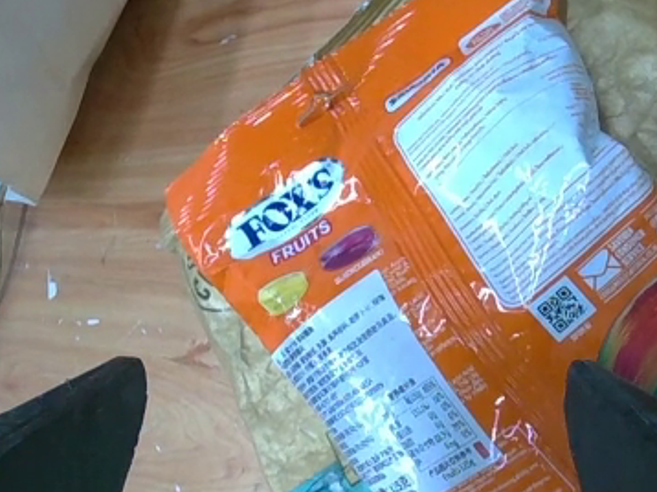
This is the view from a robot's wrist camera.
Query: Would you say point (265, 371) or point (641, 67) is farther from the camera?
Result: point (265, 371)
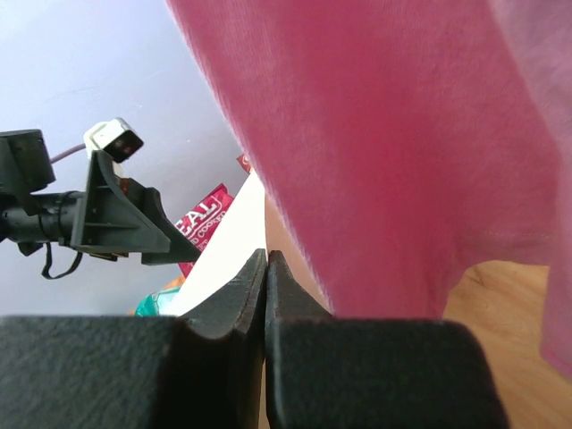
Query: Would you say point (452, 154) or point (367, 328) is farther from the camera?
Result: point (452, 154)
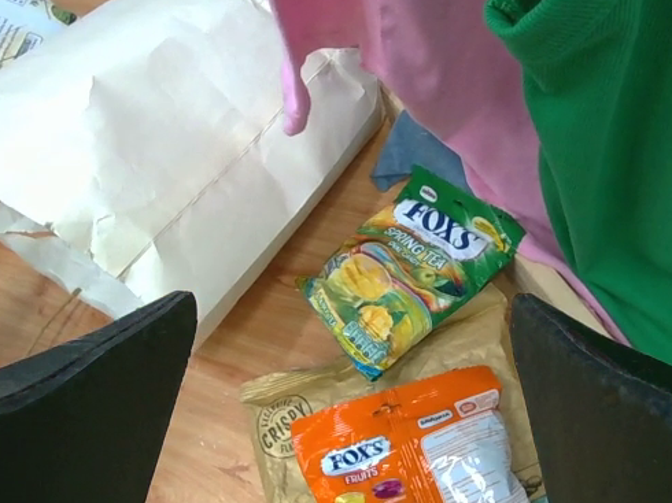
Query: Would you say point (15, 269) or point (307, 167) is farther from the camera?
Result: point (15, 269)
